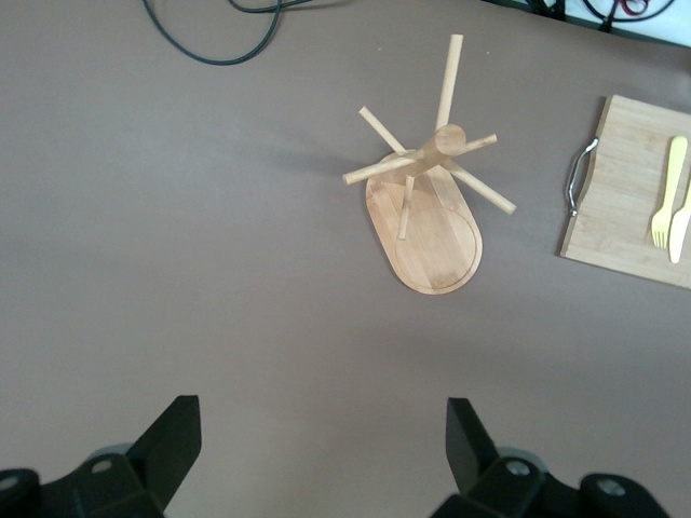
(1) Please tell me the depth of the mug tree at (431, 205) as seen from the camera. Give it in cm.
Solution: 60.7 centimetres
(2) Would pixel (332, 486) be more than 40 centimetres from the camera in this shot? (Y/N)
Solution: Y
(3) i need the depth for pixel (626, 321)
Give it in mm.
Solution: 640 millimetres
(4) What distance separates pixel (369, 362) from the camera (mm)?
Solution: 641 millimetres
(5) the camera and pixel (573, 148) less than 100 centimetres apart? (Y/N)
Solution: Y
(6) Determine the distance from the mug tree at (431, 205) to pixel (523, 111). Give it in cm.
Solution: 19.2 centimetres
